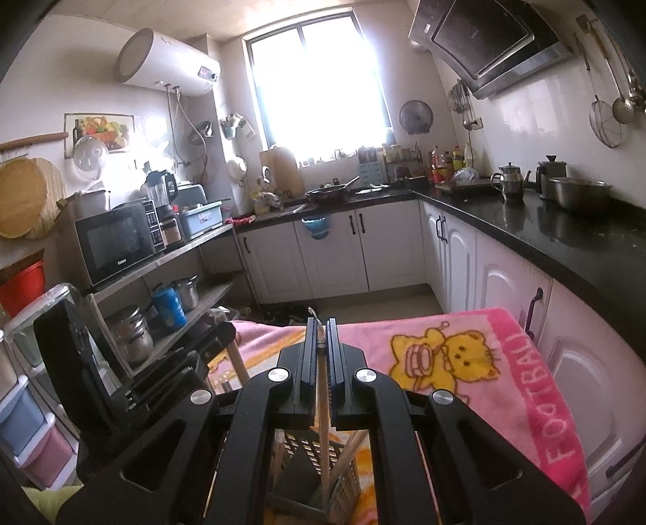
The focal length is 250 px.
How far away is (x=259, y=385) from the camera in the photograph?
0.238 ft

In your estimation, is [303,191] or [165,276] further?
[303,191]

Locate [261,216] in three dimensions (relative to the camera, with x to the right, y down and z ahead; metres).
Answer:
(-0.440, -0.361, 1.772)

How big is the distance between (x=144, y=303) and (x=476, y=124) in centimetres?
239.6

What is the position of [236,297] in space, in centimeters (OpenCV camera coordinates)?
(-60.2, 22.9, 170.2)

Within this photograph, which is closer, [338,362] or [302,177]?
[338,362]

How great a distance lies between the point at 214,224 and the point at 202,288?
0.432 metres

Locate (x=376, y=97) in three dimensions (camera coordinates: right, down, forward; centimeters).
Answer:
(48.2, -144.4, 173.2)

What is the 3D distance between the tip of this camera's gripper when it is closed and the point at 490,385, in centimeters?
35.4

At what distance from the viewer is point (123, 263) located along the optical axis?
0.781 meters

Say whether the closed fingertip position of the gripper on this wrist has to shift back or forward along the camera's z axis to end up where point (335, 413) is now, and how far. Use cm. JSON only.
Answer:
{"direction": "back", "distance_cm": 6.1}

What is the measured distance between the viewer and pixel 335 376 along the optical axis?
0.083 metres

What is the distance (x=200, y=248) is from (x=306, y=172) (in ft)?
3.531

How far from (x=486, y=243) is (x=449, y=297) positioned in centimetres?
56.9

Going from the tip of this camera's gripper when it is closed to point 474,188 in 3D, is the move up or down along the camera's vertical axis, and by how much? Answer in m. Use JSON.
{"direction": "up", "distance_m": 0.378}

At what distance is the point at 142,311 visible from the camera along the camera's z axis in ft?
3.671

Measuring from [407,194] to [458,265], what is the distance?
655 mm

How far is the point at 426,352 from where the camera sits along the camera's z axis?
1.377 feet

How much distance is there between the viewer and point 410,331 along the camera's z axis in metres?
0.494

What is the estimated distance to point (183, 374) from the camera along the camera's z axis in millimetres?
132

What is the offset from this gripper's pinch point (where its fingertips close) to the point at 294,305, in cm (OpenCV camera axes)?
(-19.9, 26.4, 169.8)

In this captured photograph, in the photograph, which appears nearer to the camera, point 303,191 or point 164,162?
point 164,162

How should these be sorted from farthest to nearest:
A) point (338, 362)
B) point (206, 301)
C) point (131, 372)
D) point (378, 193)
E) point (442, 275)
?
point (378, 193)
point (206, 301)
point (442, 275)
point (131, 372)
point (338, 362)

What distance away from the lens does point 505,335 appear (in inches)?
14.92

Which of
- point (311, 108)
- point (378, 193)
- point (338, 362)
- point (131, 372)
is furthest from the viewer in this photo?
point (311, 108)

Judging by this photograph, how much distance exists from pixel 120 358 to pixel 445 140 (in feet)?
7.997

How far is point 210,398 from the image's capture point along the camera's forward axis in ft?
0.216
